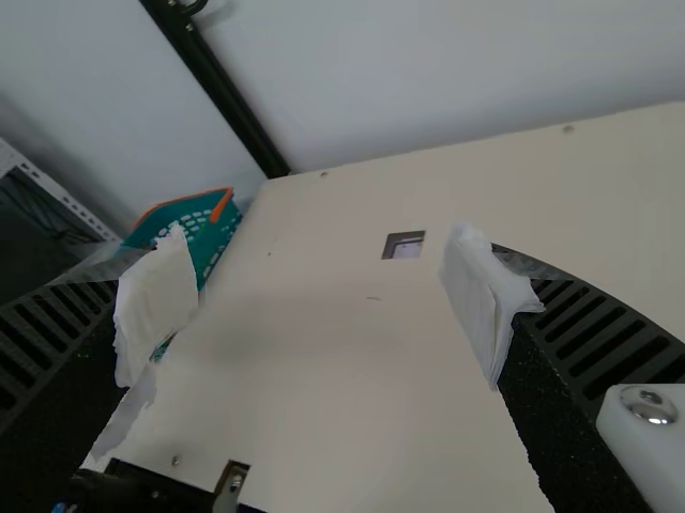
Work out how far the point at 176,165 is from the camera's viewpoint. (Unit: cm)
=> It's roughly 109.4cm from the lens.
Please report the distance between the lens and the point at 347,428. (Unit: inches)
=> It's 19.0in away.
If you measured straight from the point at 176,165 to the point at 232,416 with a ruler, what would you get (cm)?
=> Close to 75.4cm.
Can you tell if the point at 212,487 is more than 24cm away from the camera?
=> Yes
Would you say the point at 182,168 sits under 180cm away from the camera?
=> Yes
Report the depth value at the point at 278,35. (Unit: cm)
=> 71.5cm or so.
